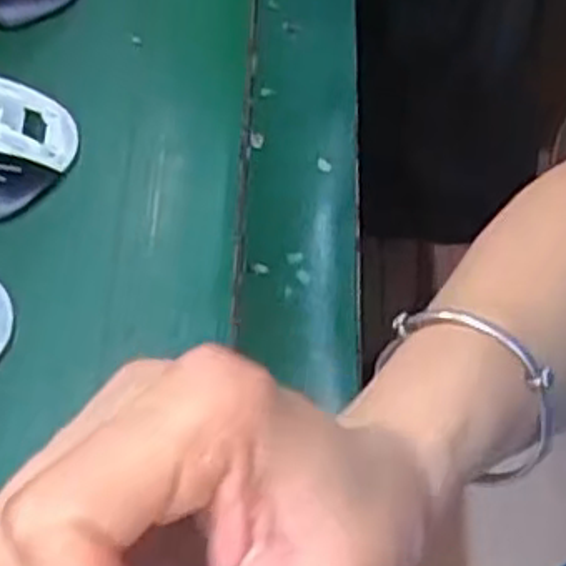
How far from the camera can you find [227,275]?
0.438m

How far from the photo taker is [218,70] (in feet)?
1.672

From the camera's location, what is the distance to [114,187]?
1.546 feet

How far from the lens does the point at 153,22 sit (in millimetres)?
519

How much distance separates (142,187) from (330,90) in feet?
0.332

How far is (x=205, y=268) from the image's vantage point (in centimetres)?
44.1

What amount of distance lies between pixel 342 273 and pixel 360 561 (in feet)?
0.818

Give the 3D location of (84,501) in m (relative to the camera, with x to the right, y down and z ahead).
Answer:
(-0.035, 0.038, 0.172)

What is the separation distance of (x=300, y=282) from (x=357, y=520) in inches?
9.36

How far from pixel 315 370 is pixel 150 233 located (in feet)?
0.348

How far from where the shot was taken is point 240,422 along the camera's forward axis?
189mm

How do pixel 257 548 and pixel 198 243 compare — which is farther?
pixel 198 243

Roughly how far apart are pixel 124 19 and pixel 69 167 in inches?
3.79

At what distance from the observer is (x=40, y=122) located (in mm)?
472

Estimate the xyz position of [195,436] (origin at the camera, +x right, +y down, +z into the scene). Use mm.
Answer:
(-16, 29, 183)

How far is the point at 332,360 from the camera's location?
40.8 cm

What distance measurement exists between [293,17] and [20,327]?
216mm

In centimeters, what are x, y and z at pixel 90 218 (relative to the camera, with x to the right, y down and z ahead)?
(-8.8, -2.9, 46.1)

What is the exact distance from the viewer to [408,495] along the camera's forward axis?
0.741 feet
